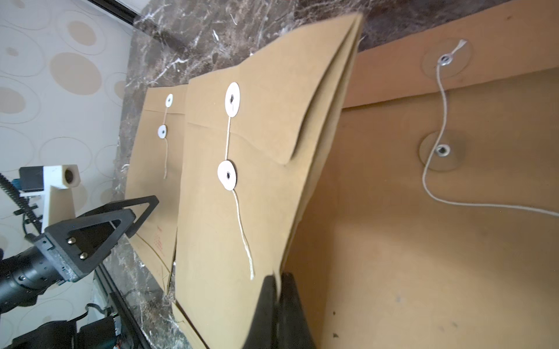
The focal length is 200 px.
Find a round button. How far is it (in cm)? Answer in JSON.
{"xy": [226, 169], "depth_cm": 16.6}
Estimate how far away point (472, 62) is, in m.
0.12
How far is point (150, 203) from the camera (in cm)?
35.1
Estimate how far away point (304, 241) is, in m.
0.18
